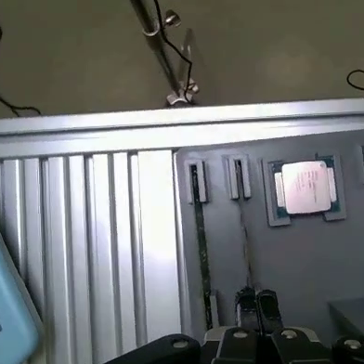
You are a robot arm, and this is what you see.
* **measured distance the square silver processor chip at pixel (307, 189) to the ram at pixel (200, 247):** 102 mm
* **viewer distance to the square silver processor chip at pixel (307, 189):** 291 mm
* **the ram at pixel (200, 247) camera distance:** 308 mm
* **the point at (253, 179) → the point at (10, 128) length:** 217 mm
